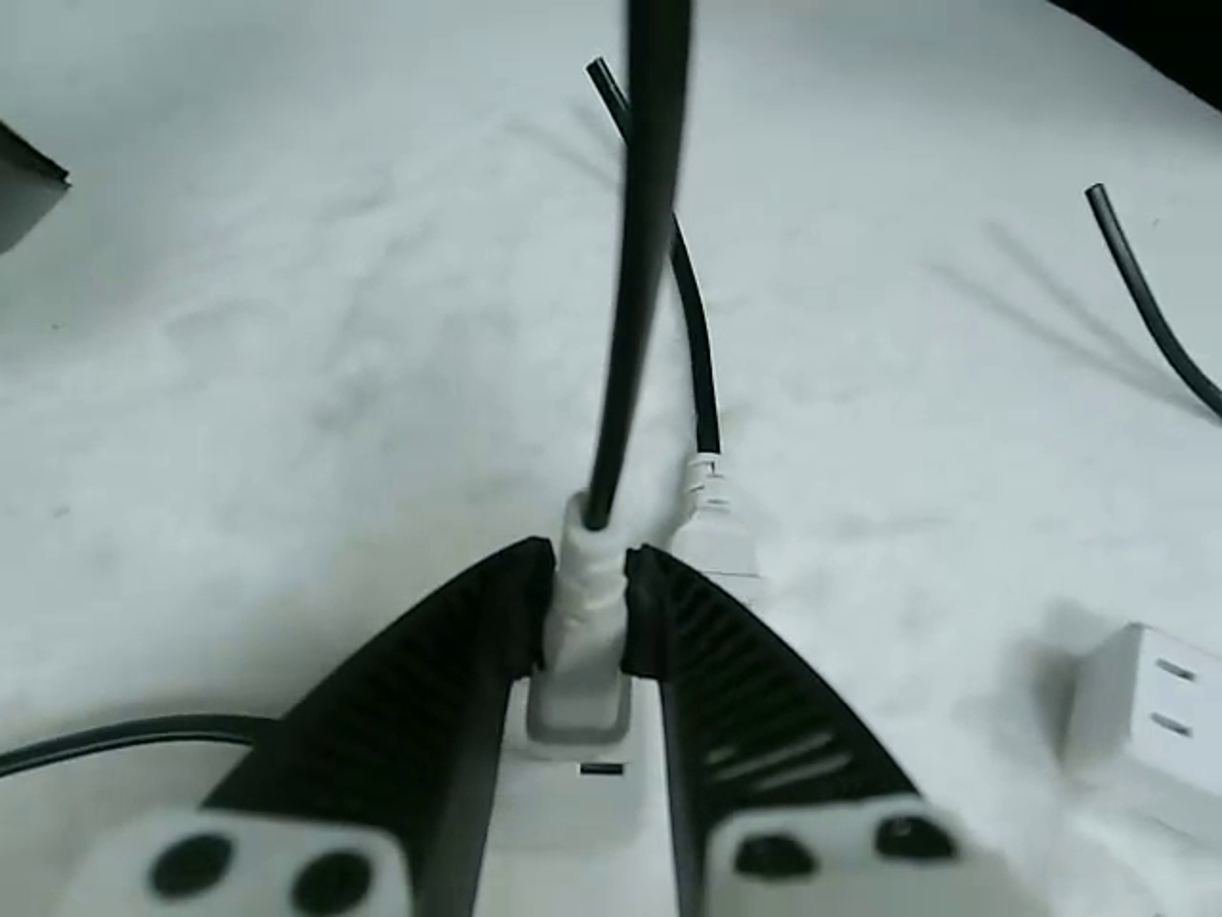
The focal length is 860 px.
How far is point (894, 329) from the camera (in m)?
0.237
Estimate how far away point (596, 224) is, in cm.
24.0
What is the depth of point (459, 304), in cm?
21.5
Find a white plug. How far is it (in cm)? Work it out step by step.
Position in the image: (1142, 740)
Edges: (1142, 625), (1142, 810)
Size in pixels = 810 - 625 = 185 px
True size ~ 3.5 cm
Distance from the camera = focal length * true size / size in pixels = 860 * 3.5 / 185 = 16.3 cm
